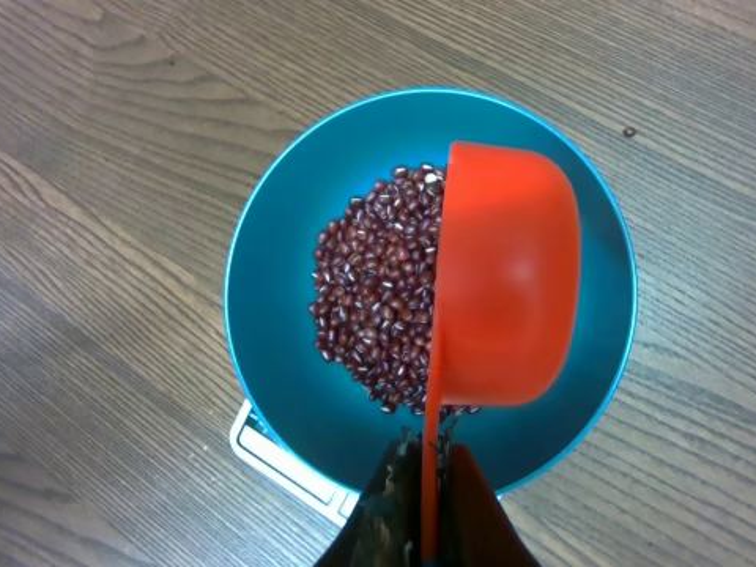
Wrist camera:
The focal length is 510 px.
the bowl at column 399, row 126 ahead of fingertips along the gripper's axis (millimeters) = 164
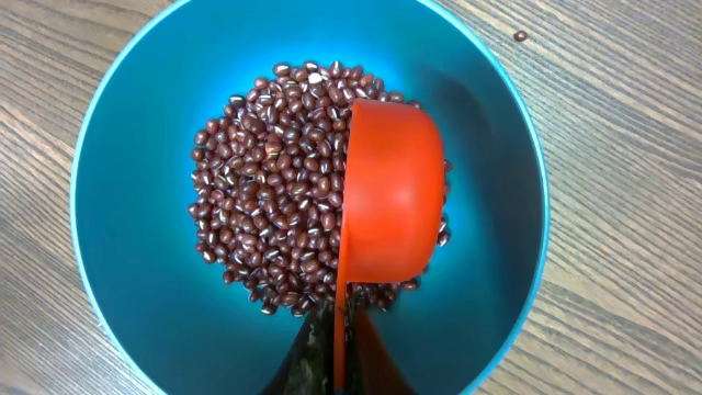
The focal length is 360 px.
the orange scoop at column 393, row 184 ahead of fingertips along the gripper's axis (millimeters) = 18
